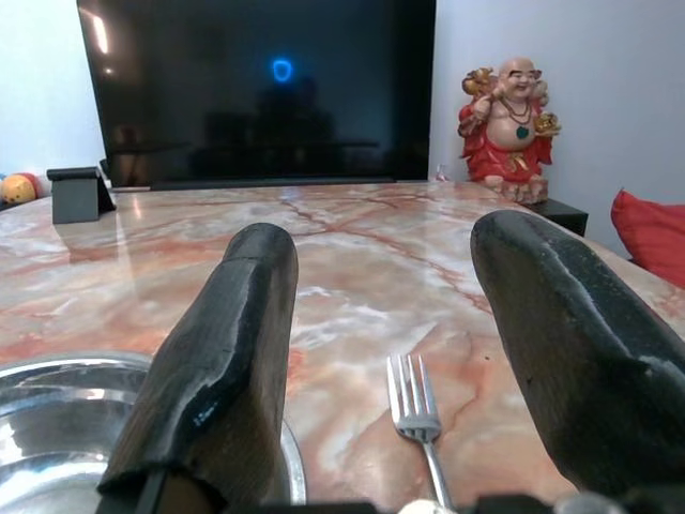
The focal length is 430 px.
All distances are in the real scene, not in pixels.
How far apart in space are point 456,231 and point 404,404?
1.161 feet

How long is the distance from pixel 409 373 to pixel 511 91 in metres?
1.331

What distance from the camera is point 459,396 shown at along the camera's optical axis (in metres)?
0.246

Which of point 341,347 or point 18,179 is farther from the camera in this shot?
point 18,179

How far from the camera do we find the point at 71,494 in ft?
0.548

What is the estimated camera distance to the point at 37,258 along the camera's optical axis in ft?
1.616

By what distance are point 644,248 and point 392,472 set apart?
0.886m

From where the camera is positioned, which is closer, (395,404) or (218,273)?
(218,273)

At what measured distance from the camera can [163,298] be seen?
1.240 feet

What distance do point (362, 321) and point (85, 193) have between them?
547mm

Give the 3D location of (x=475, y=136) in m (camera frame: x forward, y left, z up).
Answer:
(1.412, -0.453, 0.375)

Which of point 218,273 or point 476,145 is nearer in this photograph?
point 218,273

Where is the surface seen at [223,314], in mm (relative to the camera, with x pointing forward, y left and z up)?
(64, 17, -9)

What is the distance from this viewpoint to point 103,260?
47.7 cm

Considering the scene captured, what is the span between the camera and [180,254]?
492mm

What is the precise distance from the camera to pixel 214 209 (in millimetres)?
709

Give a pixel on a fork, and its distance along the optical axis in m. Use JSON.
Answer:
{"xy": [420, 424], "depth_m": 0.218}

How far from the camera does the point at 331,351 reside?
29.2 cm
